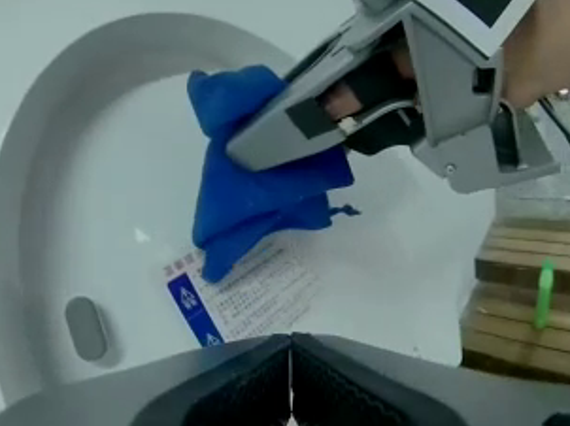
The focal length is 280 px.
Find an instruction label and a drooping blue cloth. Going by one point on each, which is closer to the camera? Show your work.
Instruction label: at (268, 291), depth ≈ 24.7 cm
Drooping blue cloth: at (244, 206), depth ≈ 17.2 cm
Compare the depths: 17.2 < 24.7
Answer: drooping blue cloth
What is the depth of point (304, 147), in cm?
14.1
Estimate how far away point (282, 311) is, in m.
0.250
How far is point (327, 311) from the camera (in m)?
0.281
